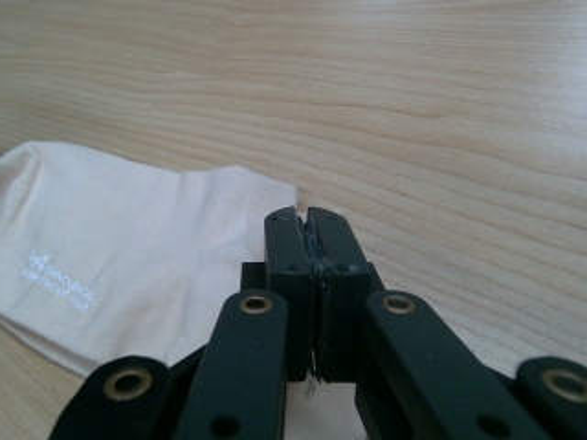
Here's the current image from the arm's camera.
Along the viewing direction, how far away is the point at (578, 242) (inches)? ~5.1 inches
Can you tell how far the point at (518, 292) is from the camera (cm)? ~12.4 centimeters
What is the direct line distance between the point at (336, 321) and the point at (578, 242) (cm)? ~9.5 centimeters
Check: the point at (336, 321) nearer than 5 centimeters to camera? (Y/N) N
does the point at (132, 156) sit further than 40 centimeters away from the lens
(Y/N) N
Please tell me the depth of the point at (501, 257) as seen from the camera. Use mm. ~131 millimeters
